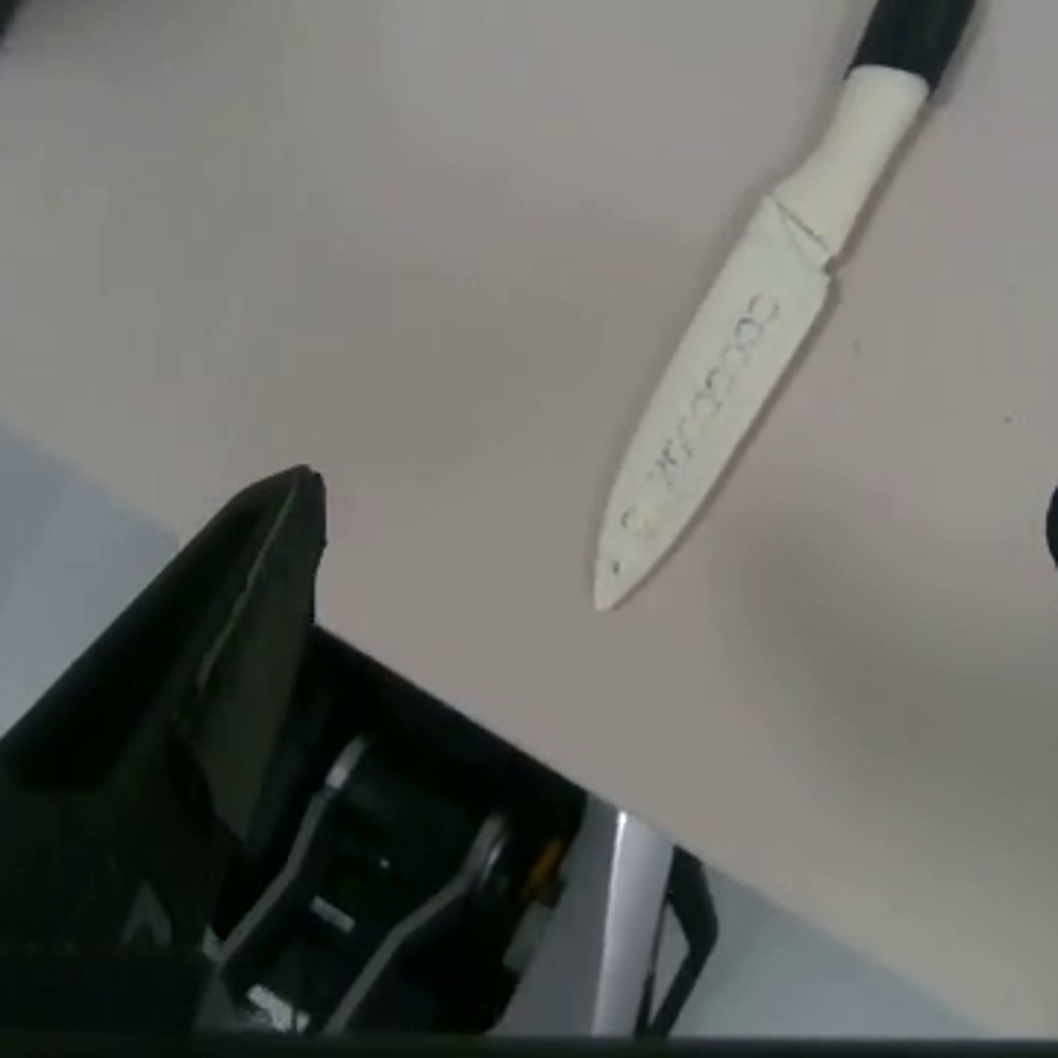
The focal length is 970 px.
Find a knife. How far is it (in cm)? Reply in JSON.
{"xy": [750, 336], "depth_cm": 24.6}
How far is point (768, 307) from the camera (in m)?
0.24
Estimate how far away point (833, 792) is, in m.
0.25
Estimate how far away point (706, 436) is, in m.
0.25
